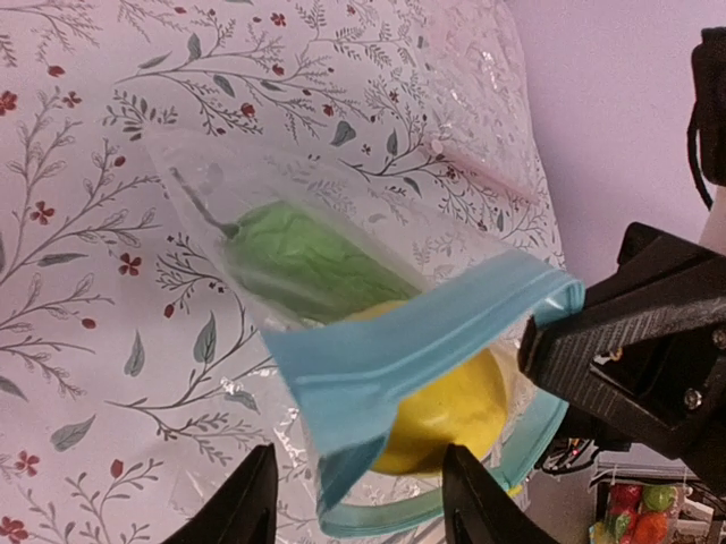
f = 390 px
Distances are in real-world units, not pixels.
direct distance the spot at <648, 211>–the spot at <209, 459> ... 70.5 cm
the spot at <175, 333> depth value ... 21.0 cm
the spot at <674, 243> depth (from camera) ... 10.2 cm
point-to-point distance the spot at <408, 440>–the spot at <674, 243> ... 10.9 cm
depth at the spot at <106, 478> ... 16.4 cm
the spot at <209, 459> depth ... 20.7 cm
